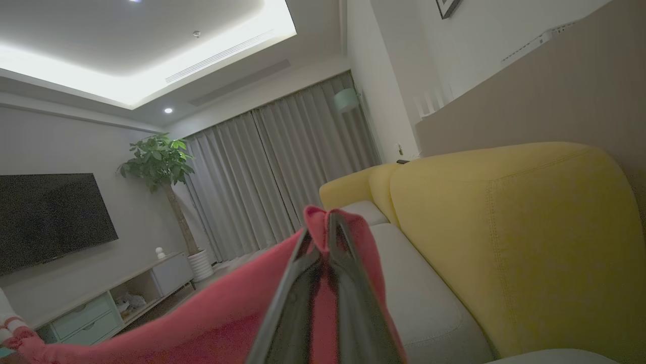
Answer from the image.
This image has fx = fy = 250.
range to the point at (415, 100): 1.62 m.
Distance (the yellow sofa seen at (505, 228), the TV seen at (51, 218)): 2.98 m.
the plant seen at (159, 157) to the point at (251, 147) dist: 1.23 m.
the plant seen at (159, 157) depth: 2.98 m.
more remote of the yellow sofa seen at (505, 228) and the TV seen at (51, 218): The TV.
